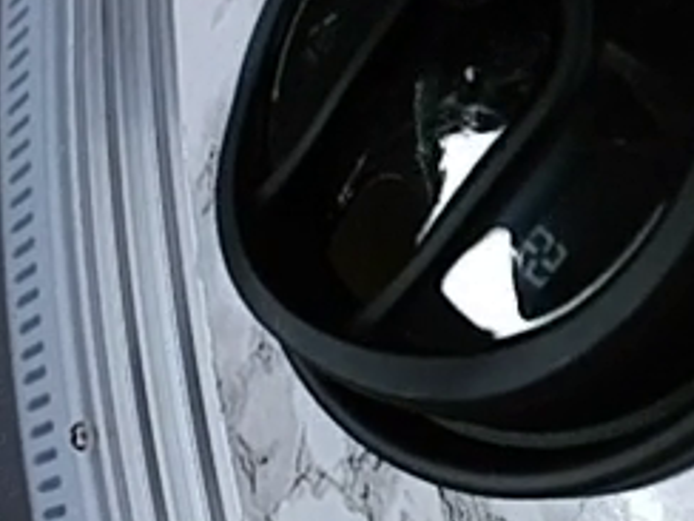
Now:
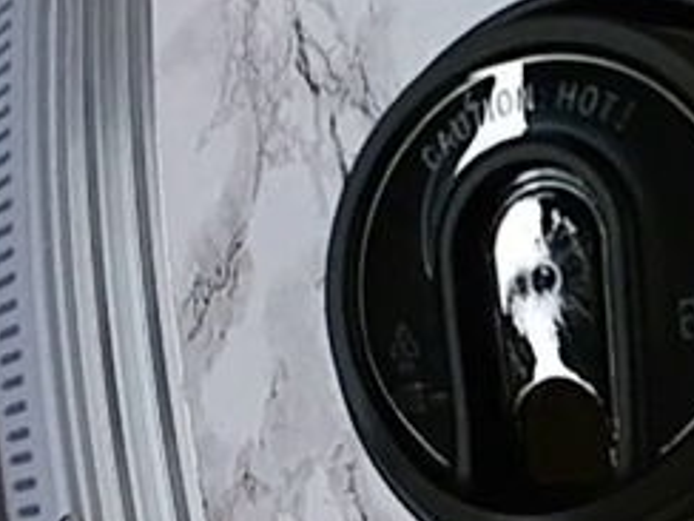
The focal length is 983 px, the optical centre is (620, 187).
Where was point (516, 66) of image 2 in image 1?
moved
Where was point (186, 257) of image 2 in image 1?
[201, 132]
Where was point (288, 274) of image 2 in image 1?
hidden
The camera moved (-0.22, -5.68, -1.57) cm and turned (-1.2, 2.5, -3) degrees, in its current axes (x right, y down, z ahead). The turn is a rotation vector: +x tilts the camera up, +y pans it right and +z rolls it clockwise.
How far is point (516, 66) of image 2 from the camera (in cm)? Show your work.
Match in image 1: it moved, so can't triangulate
Depth by eye ≈ 13.1 cm
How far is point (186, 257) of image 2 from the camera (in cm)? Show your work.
Match in image 1: (201, 132)
Lens distortion: too large to triangulate
Depth by eye ≈ 31.6 cm
